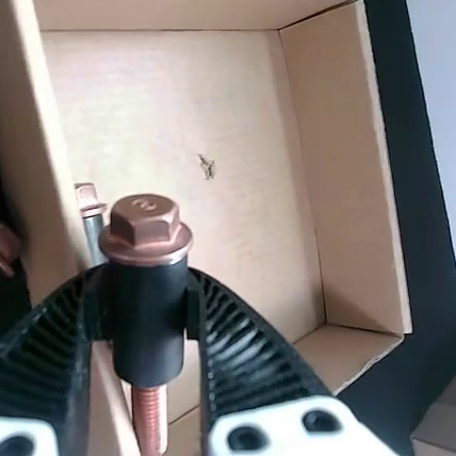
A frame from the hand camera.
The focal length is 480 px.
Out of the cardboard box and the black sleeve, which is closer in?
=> Going with the black sleeve.
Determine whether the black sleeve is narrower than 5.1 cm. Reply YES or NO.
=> YES
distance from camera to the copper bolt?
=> The camera is 10.9 cm from the copper bolt.
